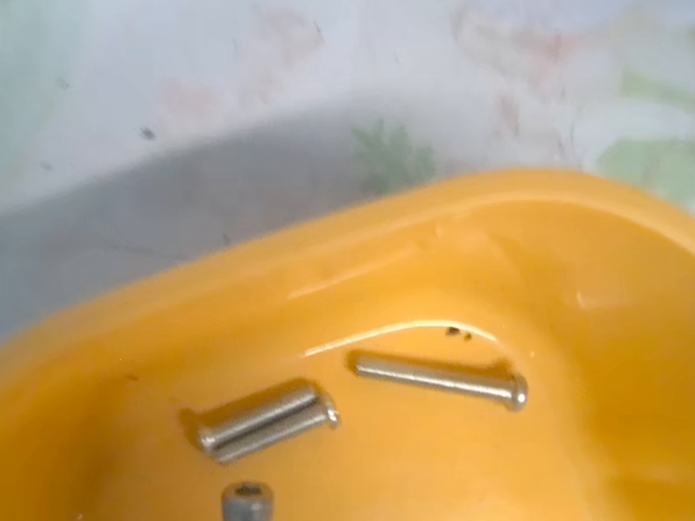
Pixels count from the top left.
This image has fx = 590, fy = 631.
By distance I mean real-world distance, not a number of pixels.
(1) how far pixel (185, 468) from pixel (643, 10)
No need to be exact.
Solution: A string stretched from pixel (185, 468) to pixel (643, 10) would measure 18 cm.
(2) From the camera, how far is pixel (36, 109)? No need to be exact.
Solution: Pixel (36, 109) lies at roughly 16 cm from the camera.
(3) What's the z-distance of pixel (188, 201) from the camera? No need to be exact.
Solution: Pixel (188, 201) is at a depth of 16 cm.
